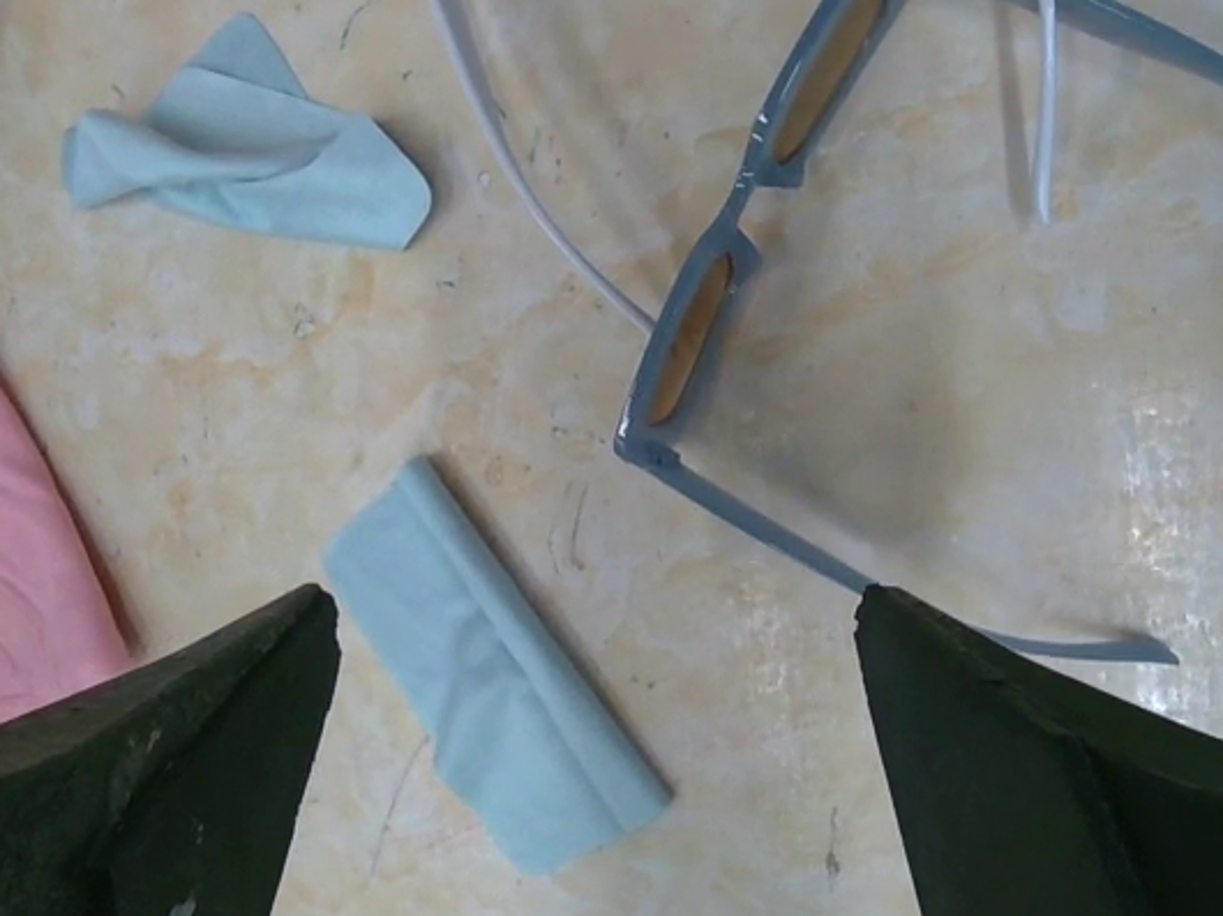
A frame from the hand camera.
Q: Along the viewing direction, how far away is the light-blue cloth seen at column 536, row 753? Answer in a sentence.
A: The light-blue cloth seen at column 536, row 753 sits about 29.5 cm away.
Q: How big is the light-blue cloth seen at column 536, row 753 along its longest side? Tell me briefly.
A: 13.6 cm or so.
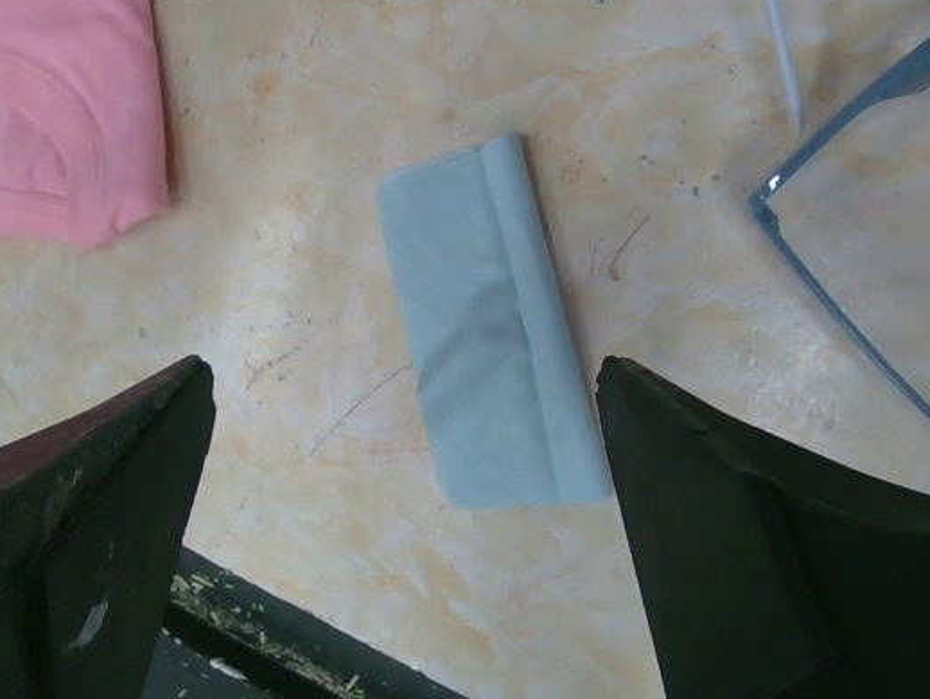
Q: Along the viewing direction, how far away is the light-blue cloth seen at column 508, row 415? Answer in a sentence.
A: The light-blue cloth seen at column 508, row 415 sits about 26.7 cm away.
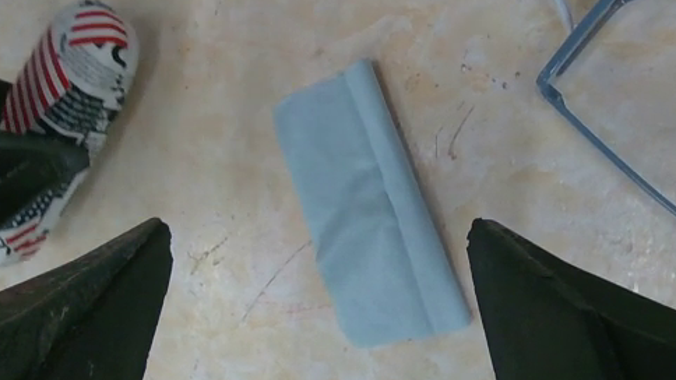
Q: Along the viewing direction, how far away is the light-blue cloth seen at column 384, row 267? Answer in a sentence.
A: The light-blue cloth seen at column 384, row 267 sits about 27.3 cm away.
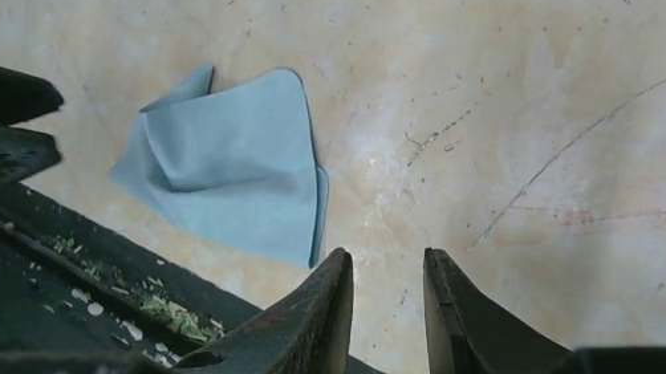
Q: Along the viewing direction, how far away is the small light-blue cloth seen at column 222, row 163? Answer in a sentence.
A: The small light-blue cloth seen at column 222, row 163 sits about 24.4 cm away.
